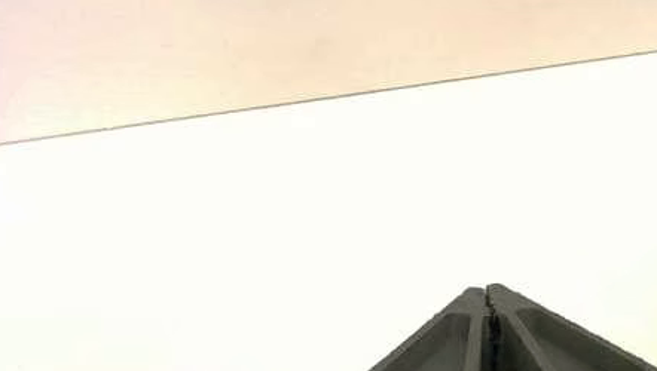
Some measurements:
In this picture, how far from the camera is the surface at column 259, row 6 in m? Reply in plain English.
Answer: Somewhere near 0.473 metres.
Looking at this photo, what's the depth of the surface at column 394, row 258 in m? Reply in plain English.
Answer: Somewhere near 0.440 metres.
Distance of the surface at column 182, row 263 from the lens in m? Reply in plain English.
Answer: 0.466 metres or so.
what is distance of the surface at column 183, row 328 to the camera
(in m) Reply in plain English.
Answer: Approximately 0.435 metres.
Depth estimate for the surface at column 457, row 141, please. (in m) Reply in plain English.
Answer: 0.495 metres from the camera.
Tell me the distance from the viewpoint to the surface at column 57, row 24. (in m) Reply in plain English.
Answer: Depth: 0.478 metres.
How far would I have to move to get from the surface at column 182, row 263 to the surface at column 57, row 24 in a straight line in m? Reply in plain English.
Answer: It comes to 0.184 metres.
